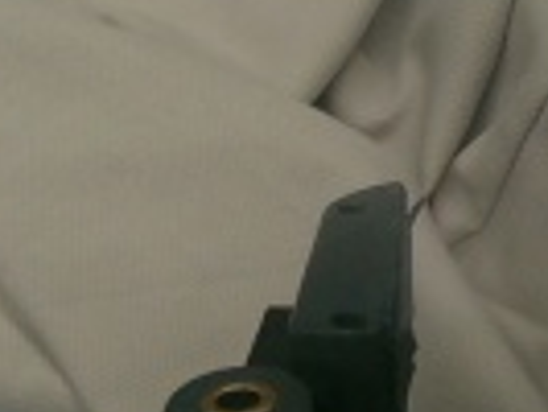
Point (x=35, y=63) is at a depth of 21 centimetres.
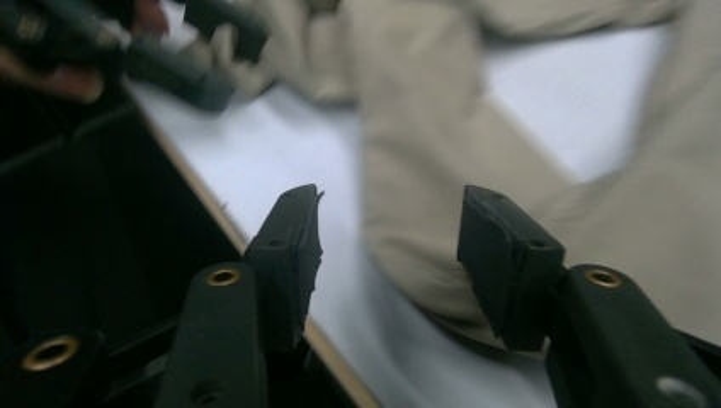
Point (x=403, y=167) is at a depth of 14 centimetres.
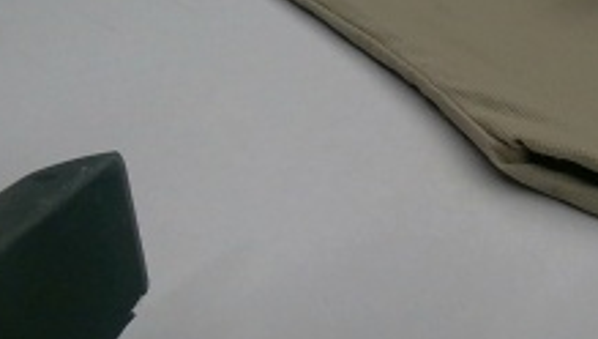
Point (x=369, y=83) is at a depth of 21 centimetres.
